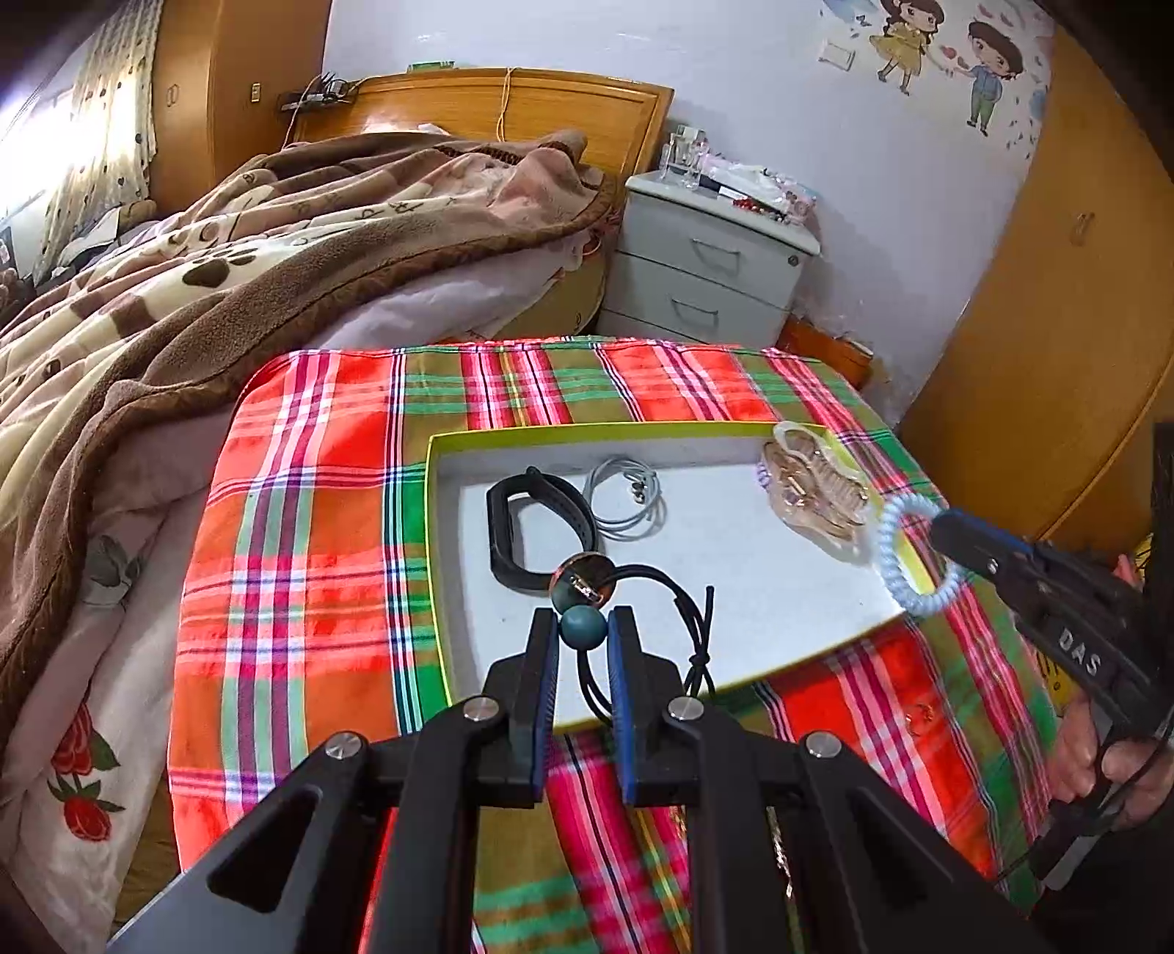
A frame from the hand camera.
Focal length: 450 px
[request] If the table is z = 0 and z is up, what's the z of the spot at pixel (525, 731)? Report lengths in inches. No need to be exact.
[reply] 4 inches.
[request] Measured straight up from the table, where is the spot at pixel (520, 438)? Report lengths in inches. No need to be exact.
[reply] 1 inch.
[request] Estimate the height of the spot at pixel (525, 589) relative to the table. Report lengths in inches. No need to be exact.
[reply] 0 inches.
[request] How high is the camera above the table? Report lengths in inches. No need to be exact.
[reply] 7 inches.
